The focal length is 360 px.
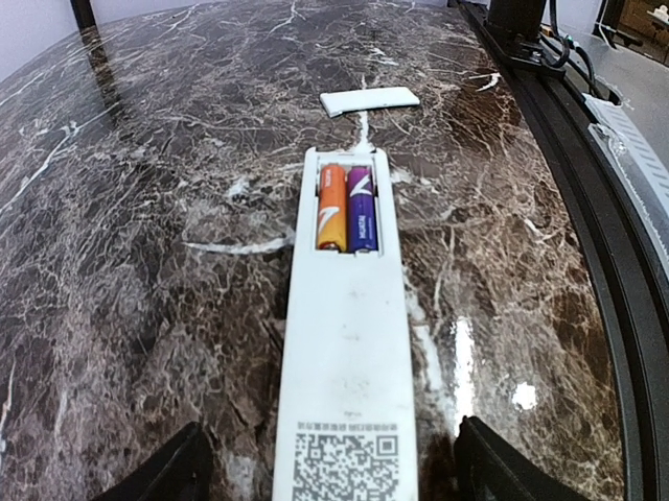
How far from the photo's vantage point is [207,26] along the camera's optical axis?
1.186 ft

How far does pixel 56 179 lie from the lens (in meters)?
0.18

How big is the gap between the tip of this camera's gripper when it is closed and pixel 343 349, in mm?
28

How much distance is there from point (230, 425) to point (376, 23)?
40.4cm

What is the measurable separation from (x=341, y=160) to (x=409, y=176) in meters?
0.04

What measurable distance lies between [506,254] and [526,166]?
0.07 meters

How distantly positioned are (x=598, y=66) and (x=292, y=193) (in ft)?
1.43

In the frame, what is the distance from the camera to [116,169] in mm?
183

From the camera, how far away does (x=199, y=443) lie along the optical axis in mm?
86

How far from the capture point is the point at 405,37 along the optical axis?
313 mm

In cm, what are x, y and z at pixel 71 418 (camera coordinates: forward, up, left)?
(9.7, -6.0, 9.2)

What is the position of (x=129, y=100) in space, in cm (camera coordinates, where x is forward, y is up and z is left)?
(24.1, 12.2, 15.8)

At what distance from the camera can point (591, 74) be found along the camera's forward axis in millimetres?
279

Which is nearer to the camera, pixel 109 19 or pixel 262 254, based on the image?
pixel 262 254

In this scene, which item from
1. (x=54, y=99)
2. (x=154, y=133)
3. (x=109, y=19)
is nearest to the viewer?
(x=154, y=133)

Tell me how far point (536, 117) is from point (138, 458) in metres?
0.30

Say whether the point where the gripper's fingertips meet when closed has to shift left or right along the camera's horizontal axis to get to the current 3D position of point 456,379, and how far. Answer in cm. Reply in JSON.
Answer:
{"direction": "right", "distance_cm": 4.1}

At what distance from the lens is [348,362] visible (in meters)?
0.09

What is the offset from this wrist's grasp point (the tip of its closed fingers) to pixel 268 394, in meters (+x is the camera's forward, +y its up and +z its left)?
(0.015, 0.009, 0.021)

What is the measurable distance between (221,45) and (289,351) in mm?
328

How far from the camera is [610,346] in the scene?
111mm

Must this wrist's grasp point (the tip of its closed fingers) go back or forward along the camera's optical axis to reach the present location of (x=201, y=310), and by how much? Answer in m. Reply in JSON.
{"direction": "forward", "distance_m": 0.034}

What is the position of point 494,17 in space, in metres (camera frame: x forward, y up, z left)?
(0.307, 0.259, -0.187)

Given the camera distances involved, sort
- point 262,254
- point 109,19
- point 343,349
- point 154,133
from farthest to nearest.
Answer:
point 109,19
point 154,133
point 262,254
point 343,349

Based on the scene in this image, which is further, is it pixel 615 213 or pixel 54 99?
pixel 54 99

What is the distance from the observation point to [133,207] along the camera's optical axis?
162 mm
